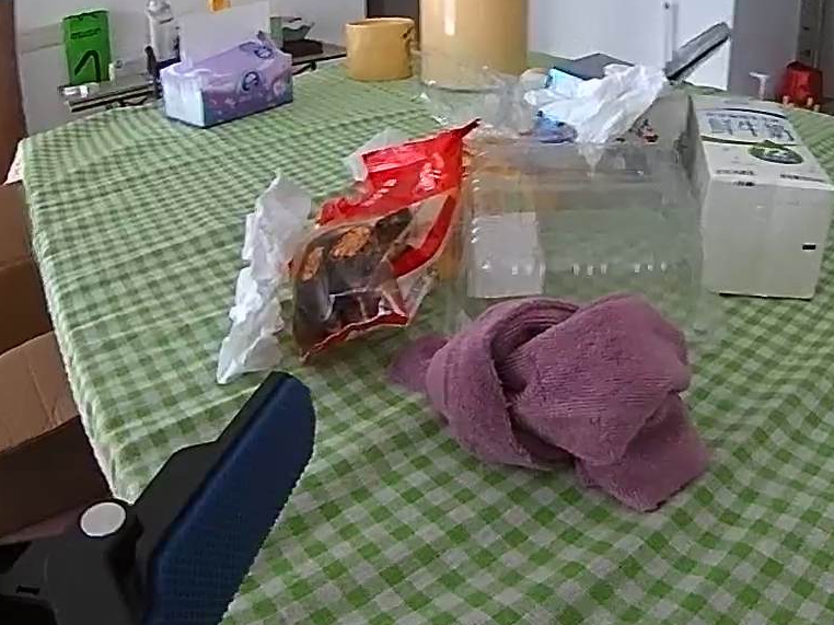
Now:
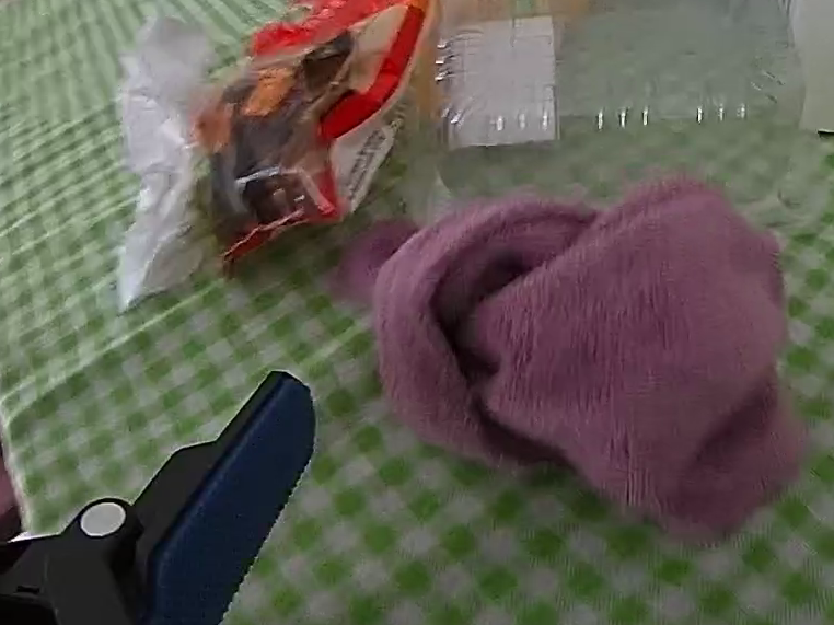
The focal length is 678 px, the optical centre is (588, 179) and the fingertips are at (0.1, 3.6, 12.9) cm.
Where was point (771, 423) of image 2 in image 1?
[682, 432]
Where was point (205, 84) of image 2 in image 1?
[301, 233]
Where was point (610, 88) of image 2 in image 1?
[576, 257]
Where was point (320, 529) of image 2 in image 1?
[391, 510]
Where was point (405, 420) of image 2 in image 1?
[457, 441]
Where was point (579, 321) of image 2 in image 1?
[573, 353]
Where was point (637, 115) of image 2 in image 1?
[596, 268]
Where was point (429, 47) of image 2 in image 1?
[457, 225]
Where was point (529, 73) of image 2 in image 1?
[521, 247]
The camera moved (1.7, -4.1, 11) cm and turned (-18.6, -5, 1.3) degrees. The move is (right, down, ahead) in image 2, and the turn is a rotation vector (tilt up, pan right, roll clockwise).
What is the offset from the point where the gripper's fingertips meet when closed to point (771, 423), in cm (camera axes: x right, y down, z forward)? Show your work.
Match in image 1: (682, 432)
Lens distortion: large, but it has little effect on this depth
Without the rotation = (682, 432) rotated by (18.6, 5, -1.3) degrees = (739, 200)
Parallax in y = 200 - 423 = -223 px
Pixels from centre = 200 - 179 = 21 px
Depth = (focal length × move down - pixels from centre × move ahead) / parallax = (678 × (-4.1) - 21 × 11) / (-223) = (-2779.8 - 231) / (-223) = -3010.8 / (-223) = 13.5 cm
Right of the camera ≈ 3.9 cm
Down from the camera ≈ 5.2 cm
Offset = (right, down, depth) - fingertips = (3.9, 5.2, 13.5) - (0.1, 3.6, 12.9) = (3.8, 1.6, 0.6) cm
If I closed now, would that point be between the fingertips? maybe
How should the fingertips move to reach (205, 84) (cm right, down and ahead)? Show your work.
Match in image 1: (301, 233)
Lens distortion: too large to triangulate
Estimated depth ≈ 19.9 cm
Right of the camera ≈ -12.8 cm
Down from the camera ≈ -3.2 cm
Offset = (right, down, depth) - fingertips = (-12.8, -3.2, 19.9) - (0.1, 3.6, 12.9) = (-12.9, -6.8, 7.0) cm
If I closed now, would that point be between the fingertips? no
